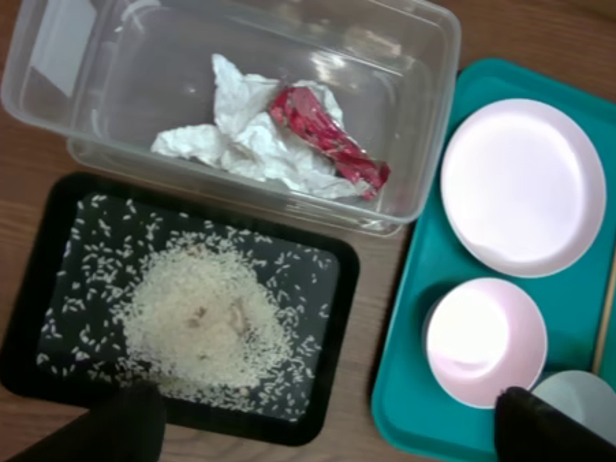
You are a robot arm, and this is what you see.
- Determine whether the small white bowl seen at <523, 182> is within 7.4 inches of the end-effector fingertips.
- nope
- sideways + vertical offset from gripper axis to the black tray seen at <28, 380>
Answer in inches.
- left by 10.4 inches, down by 7.8 inches
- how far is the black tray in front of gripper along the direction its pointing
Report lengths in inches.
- about 8.7 inches
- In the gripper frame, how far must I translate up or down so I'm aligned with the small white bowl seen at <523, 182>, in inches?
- down by 3.0 inches
